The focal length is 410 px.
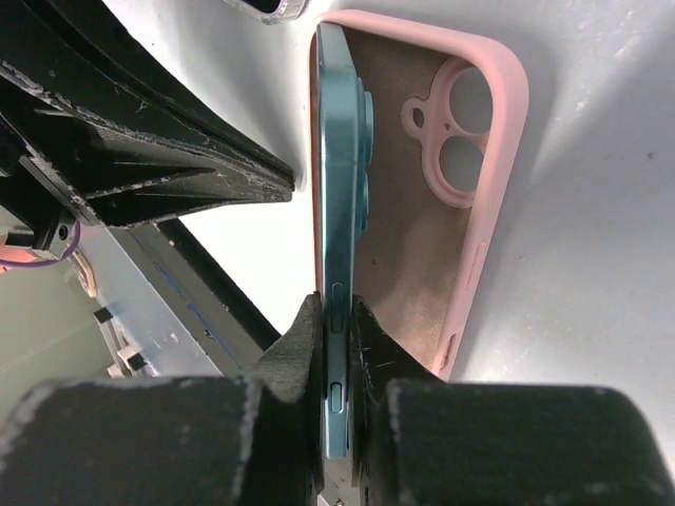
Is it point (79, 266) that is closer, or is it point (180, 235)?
point (180, 235)

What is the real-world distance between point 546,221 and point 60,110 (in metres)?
0.142

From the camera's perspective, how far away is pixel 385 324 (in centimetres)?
18.3

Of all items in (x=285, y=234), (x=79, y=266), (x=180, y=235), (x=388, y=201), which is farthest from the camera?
(x=79, y=266)

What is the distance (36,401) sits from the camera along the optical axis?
0.111 ft

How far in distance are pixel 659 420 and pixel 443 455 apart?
0.406 ft

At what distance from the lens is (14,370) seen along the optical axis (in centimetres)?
185.1

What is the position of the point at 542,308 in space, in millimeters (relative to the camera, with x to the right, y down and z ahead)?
(62, 16, 127)

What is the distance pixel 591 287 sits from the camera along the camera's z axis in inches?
4.45

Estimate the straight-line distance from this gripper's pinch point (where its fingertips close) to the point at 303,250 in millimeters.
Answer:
65

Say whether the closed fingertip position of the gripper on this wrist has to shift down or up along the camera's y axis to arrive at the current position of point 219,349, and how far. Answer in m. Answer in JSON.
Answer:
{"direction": "down", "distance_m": 0.071}

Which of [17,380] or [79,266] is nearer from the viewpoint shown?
[79,266]

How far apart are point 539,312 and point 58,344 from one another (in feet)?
7.769

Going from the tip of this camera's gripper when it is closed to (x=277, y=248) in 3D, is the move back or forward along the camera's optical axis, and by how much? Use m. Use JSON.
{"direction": "forward", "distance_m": 0.077}

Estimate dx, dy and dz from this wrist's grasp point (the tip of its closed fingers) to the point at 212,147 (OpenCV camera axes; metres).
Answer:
(-0.047, -0.057, 0.003)

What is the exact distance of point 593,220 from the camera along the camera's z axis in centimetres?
10.5

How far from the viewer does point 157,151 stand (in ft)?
0.496

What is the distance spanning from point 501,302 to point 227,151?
0.113 m

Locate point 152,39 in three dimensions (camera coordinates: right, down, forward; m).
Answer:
(-0.101, -0.115, 0.218)

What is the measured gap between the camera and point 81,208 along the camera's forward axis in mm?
160

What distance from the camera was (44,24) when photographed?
0.113 m

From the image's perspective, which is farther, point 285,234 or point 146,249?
point 146,249

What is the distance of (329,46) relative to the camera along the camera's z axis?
3.80 inches

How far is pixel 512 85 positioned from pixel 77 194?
0.488 ft

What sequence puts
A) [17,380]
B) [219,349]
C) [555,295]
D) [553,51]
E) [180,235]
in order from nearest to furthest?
[553,51]
[555,295]
[180,235]
[219,349]
[17,380]

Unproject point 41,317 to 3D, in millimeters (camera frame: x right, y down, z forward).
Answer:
(-1406, 291, 1907)

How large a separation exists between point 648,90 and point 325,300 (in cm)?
8.4
